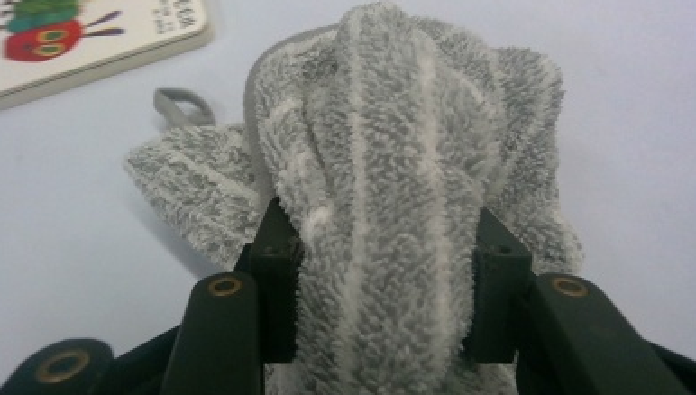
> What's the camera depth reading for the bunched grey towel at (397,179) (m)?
around 0.076 m
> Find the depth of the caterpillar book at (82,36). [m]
around 0.211 m
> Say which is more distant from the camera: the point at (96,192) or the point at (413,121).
the point at (96,192)
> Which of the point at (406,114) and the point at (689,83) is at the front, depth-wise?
the point at (406,114)
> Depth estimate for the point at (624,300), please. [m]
around 0.153 m
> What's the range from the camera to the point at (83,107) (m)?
around 0.203 m
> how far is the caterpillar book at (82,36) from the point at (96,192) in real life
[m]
around 0.096 m
